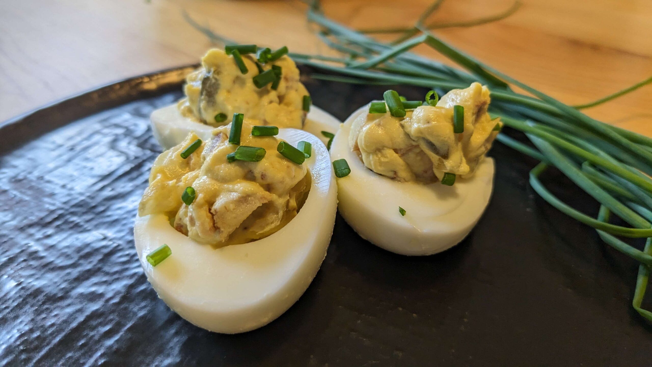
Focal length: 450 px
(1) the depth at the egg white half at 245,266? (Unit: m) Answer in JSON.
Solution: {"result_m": 0.093}
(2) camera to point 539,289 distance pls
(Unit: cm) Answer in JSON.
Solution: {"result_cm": 11.1}
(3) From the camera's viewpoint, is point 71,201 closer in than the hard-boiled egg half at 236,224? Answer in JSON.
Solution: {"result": false}
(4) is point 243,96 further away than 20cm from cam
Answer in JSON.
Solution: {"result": false}
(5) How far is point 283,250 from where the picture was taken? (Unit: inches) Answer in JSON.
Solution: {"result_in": 3.8}
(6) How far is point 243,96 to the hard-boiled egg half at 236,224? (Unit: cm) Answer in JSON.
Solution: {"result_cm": 4.5}
